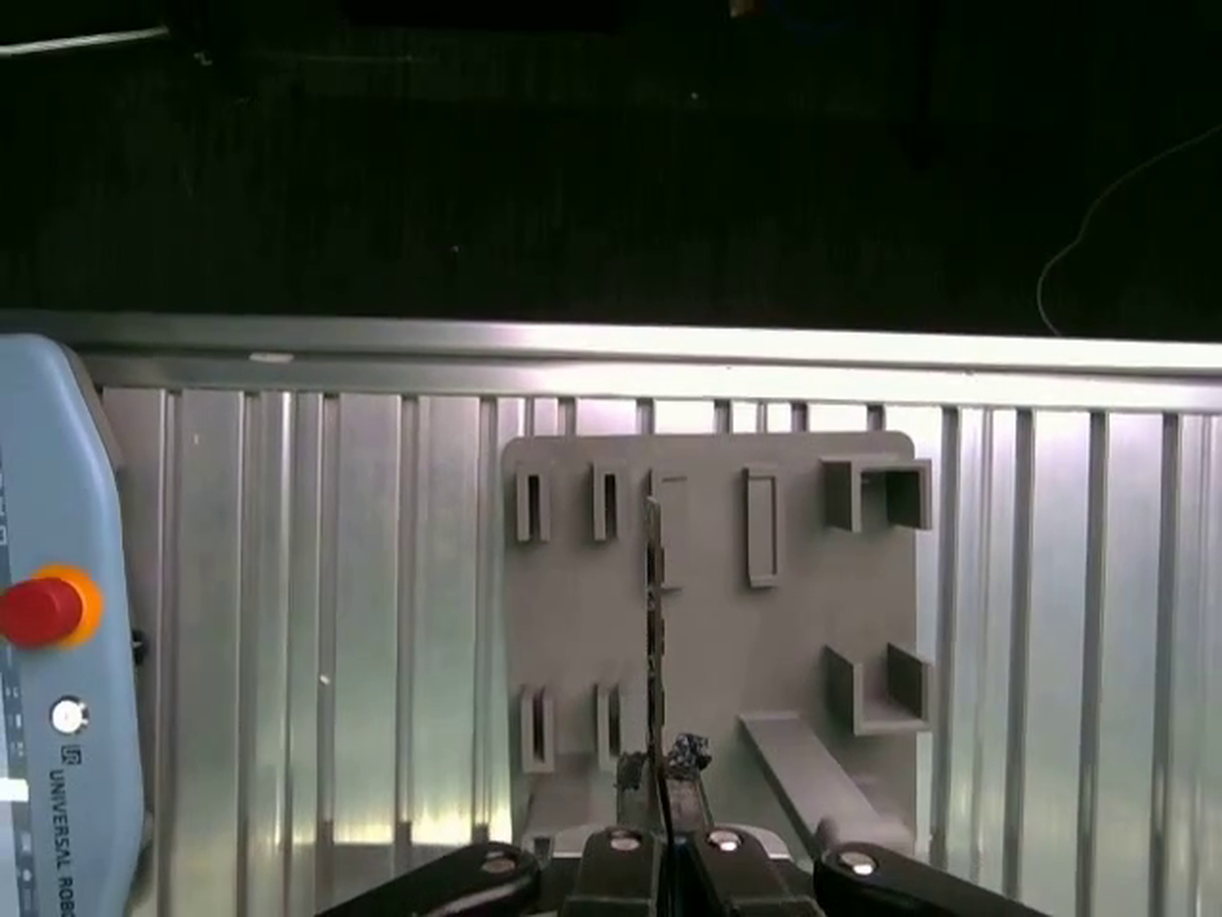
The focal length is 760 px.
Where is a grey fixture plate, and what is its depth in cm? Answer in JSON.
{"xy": [783, 648], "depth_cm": 37.8}
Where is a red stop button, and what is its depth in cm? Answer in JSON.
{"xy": [44, 606], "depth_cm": 31.5}
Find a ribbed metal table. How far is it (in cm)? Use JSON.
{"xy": [344, 629], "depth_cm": 38.0}
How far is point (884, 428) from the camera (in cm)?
38.6
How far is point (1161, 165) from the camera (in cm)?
117.8
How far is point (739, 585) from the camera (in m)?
0.38
